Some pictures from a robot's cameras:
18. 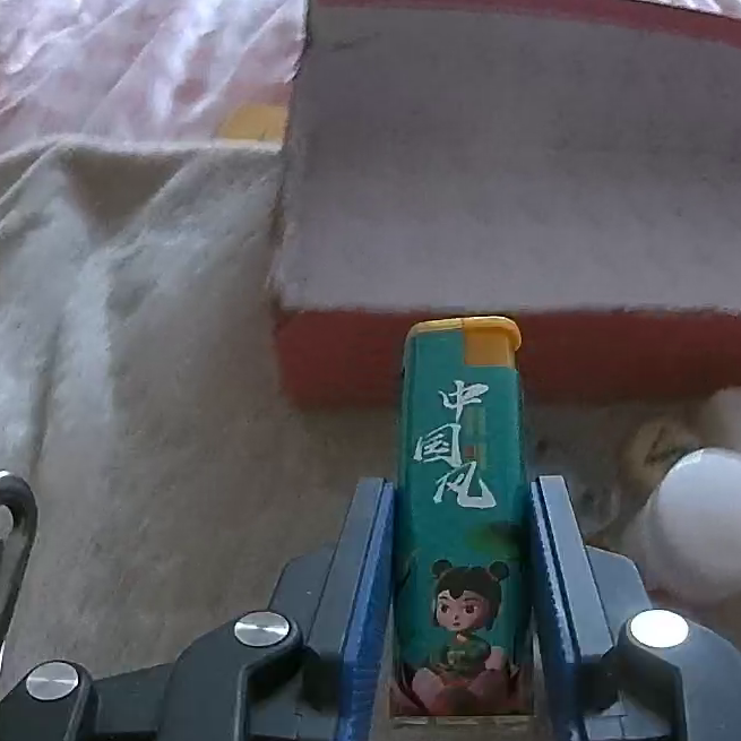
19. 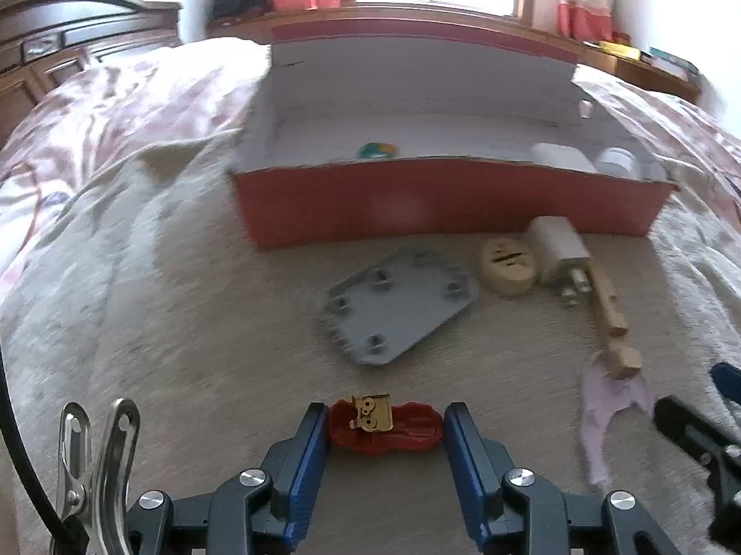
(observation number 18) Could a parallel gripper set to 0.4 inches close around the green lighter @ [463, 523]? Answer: No
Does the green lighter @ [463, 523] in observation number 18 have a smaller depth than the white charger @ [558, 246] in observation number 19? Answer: Yes
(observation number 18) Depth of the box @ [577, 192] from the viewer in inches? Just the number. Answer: 13.2
